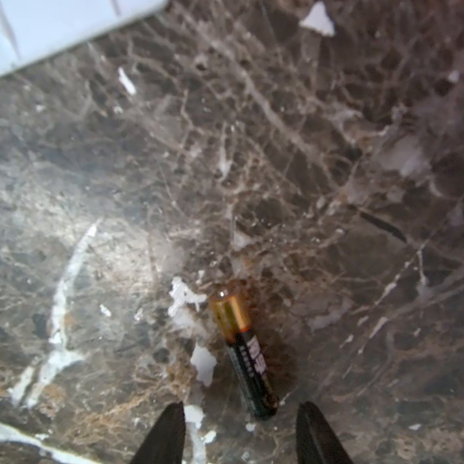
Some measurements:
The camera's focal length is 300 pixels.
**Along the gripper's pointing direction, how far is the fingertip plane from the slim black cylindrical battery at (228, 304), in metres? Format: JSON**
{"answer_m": 0.010}

